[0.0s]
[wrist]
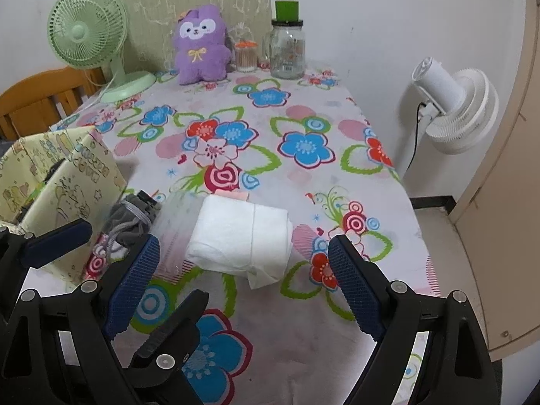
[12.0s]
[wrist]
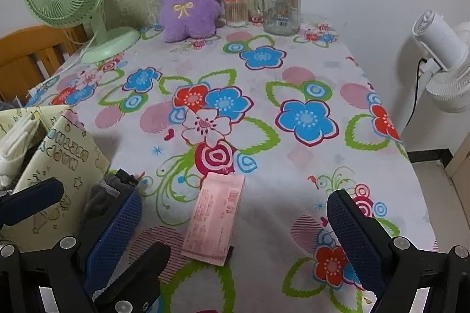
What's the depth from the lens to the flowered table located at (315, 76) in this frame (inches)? 14.4
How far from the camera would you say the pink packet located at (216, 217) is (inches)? 8.1
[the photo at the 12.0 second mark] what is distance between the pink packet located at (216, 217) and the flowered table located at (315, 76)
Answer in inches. 10.6
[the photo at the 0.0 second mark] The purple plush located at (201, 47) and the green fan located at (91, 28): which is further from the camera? purple plush
